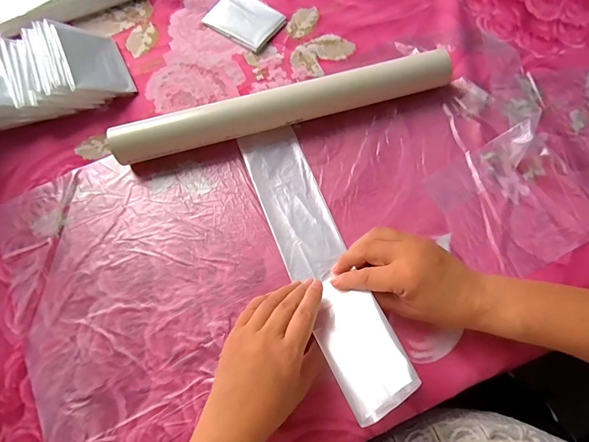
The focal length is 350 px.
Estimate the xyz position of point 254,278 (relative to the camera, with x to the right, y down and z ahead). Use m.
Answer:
(-0.039, 0.056, 0.342)

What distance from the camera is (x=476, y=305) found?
0.911ft

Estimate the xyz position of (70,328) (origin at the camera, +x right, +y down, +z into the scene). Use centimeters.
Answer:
(-21.1, 10.1, 33.6)

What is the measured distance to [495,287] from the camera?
0.932 feet

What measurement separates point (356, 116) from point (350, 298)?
0.20 meters

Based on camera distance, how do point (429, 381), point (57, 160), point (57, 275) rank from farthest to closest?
point (57, 160) > point (57, 275) > point (429, 381)

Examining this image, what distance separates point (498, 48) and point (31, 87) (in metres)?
0.52

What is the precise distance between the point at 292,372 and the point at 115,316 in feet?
0.61

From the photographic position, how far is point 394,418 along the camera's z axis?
308 mm

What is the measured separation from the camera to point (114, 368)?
32.3cm

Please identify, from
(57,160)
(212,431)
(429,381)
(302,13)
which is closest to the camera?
(212,431)

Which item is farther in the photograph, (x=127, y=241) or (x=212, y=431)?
(x=127, y=241)

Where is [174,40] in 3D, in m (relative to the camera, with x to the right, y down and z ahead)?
(-0.145, -0.220, 0.431)

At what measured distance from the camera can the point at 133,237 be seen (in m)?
0.36

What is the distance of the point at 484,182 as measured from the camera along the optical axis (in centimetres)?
35.9

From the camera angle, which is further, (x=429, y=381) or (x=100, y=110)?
(x=100, y=110)

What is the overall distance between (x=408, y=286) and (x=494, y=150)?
199mm

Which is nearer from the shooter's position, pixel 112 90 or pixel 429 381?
pixel 429 381

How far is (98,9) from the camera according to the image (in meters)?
0.44

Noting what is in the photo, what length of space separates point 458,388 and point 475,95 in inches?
11.84

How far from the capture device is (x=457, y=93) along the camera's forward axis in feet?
1.26

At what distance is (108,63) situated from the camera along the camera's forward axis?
40.7 cm

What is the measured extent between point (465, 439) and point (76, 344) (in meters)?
0.36
